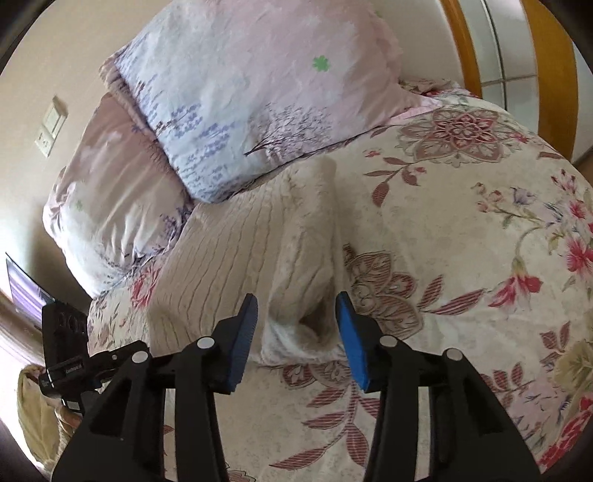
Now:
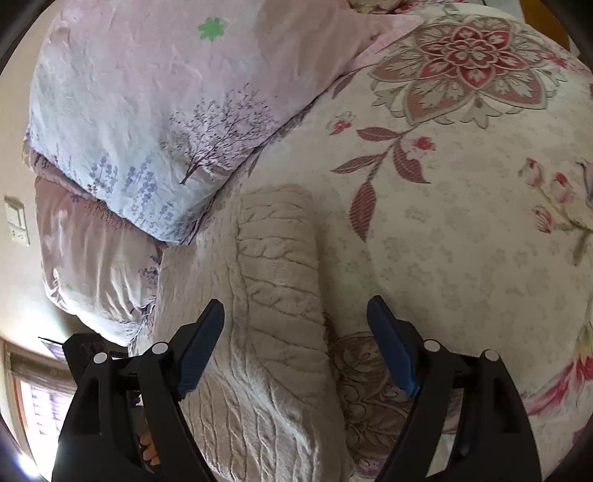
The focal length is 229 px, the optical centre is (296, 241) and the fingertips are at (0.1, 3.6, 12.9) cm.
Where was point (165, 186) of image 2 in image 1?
[231, 151]
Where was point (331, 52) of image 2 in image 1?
[380, 108]
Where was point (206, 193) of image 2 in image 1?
[257, 170]
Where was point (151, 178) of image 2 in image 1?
[225, 139]
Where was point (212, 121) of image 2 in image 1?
[292, 120]
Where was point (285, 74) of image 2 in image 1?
[349, 111]
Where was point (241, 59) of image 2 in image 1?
[330, 91]
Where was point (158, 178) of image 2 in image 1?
[230, 141]
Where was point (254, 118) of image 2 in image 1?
[319, 130]
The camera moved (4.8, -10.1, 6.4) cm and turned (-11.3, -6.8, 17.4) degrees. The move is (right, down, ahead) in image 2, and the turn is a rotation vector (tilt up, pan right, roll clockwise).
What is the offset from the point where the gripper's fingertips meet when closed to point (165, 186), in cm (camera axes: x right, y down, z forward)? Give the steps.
Match in image 1: (231, 151)
Lens distortion: noticeable, but triangulation still works here
With the camera's turn undone = (231, 151) rotated by (11.3, 6.8, -17.4) degrees = (223, 121)
Shift in y = 121 - 186 = -65 px
Pixels from centre = 121 - 241 = -120 px
Depth = (focal length · move down - pixels from centre · move ahead) / shift = (229 · (-10.1) - (-120) · 6.4) / (-65) = (-2312.9 - (-768)) / (-65) = -1544.9 / (-65) = 23.8 cm
Right of the camera ≈ -15.8 cm
Down from the camera ≈ -6.6 cm
From the fingertips = (right, down, depth) - fingertips = (-15.8, -6.6, 23.8) - (0.1, 3.6, 12.9) = (-15.9, -10.2, 10.9) cm
Between the fingers? no
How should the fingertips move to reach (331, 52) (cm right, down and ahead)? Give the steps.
Match in image 1: (380, 108)
Lens distortion: noticeable, but triangulation still works here
With the camera's turn undone = (380, 108) rotated by (11.3, 6.8, -17.4) degrees = (367, 1)
Shift in y = 1 - 52 = -51 px
Pixels from centre = 1 - 241 = -240 px
Depth = (focal length · move down - pixels from centre · move ahead) / shift = (229 · (-10.1) - (-240) · 6.4) / (-51) = (-2312.9 - (-1536)) / (-51) = -776.9 / (-51) = 15.2 cm
Right of the camera ≈ 3.2 cm
Down from the camera ≈ -17.1 cm
From the fingertips = (right, down, depth) - fingertips = (3.2, -17.1, 15.2) - (0.1, 3.6, 12.9) = (3.1, -20.7, 2.3) cm
Between the fingers? no
